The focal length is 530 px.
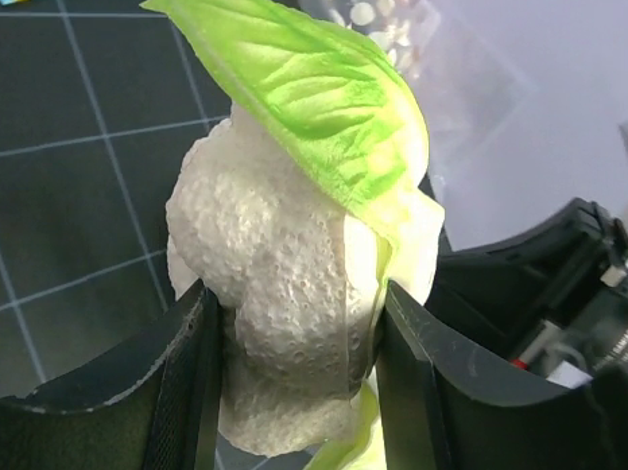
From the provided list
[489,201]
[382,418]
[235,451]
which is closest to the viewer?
[382,418]

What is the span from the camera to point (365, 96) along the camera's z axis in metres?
0.108

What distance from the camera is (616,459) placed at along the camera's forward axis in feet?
0.130

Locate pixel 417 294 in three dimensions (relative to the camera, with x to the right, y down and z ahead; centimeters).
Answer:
(2.6, 1.5, 13.6)

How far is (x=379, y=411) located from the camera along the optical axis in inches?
5.56

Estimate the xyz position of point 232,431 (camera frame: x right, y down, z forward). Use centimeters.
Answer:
(-2.0, 4.8, 13.0)

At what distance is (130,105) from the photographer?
0.464 meters

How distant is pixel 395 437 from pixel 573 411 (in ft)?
0.249

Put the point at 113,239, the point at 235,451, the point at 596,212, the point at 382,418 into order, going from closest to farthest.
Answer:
1. the point at 382,418
2. the point at 596,212
3. the point at 113,239
4. the point at 235,451

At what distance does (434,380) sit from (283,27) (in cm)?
7.1

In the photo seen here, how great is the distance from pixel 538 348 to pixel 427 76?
1.985 ft

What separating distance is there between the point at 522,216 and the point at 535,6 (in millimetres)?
286

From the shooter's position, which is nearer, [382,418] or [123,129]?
[382,418]

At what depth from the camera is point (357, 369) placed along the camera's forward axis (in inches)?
4.73

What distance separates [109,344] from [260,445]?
0.328 metres

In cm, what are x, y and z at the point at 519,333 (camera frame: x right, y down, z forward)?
(11.1, 5.3, 28.7)

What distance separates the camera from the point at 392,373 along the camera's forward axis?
0.115 metres

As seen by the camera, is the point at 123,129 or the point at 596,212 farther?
the point at 123,129

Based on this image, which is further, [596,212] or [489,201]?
[489,201]

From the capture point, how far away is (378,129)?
0.110 meters

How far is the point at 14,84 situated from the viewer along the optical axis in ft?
1.315

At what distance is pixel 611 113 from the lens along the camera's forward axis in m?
0.657

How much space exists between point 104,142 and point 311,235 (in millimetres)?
383
